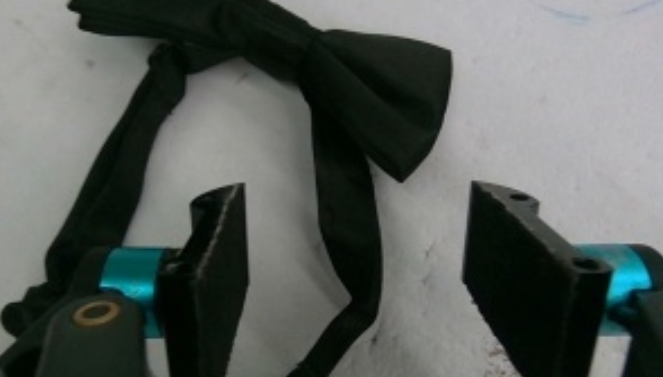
- estimated 3D distance, pixel (409, 138) to pixel (377, 82): 18 millimetres
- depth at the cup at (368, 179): No cup in this image
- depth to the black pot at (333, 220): Not in this picture
- viewer distance to the strap at (348, 229): 122 millimetres
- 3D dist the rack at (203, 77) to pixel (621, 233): Not in view
